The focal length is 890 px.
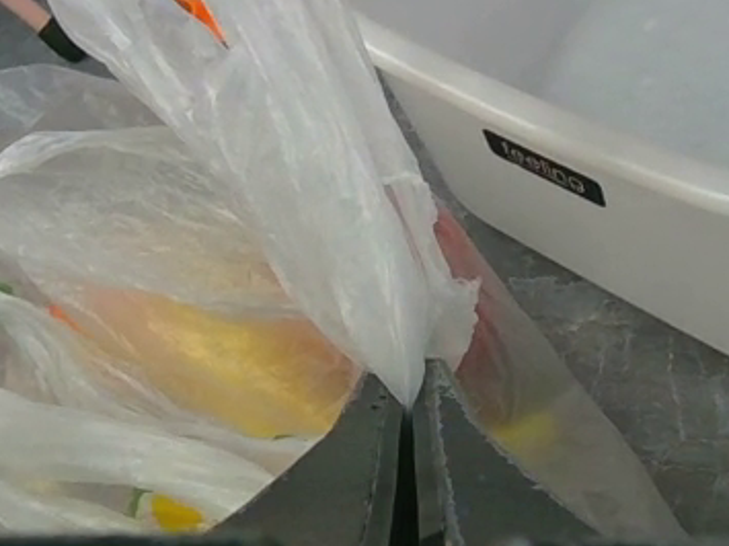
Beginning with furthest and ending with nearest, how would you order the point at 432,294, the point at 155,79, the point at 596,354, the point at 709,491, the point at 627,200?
the point at 596,354 → the point at 709,491 → the point at 627,200 → the point at 155,79 → the point at 432,294

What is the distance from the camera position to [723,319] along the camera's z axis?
28.8 centimetres

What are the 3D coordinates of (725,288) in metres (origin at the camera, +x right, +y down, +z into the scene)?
(0.111, 0.005, 0.265)

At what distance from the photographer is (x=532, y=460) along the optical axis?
1.052 feet

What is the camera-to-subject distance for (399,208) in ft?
0.422

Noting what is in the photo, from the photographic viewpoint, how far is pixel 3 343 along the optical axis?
0.709ft

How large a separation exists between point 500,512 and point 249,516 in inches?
0.94

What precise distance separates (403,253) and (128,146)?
0.111 m

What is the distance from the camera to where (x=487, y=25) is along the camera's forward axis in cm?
40.3

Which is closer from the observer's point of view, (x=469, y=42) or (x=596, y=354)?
(x=596, y=354)

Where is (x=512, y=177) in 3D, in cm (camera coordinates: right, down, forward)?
(5.1, -3.3, 30.4)

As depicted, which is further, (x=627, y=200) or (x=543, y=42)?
(x=543, y=42)

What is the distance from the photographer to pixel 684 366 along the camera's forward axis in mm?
330

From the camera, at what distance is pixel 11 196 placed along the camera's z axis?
225mm

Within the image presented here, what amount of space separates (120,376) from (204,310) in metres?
0.023

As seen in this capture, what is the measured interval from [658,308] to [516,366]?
0.060 metres

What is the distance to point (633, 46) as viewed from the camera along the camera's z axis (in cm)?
41.4

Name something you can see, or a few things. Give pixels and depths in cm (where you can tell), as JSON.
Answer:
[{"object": "white rigid perforated basin", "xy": [703, 222]}, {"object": "glossy fake fruits", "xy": [210, 356], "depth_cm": 19.8}]
